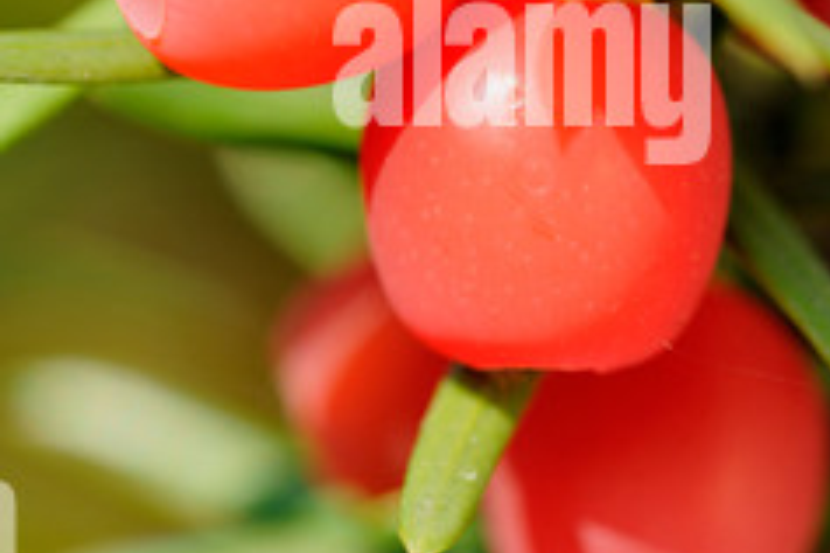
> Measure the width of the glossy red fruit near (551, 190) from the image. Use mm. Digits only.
10
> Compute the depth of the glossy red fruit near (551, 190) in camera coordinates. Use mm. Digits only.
63
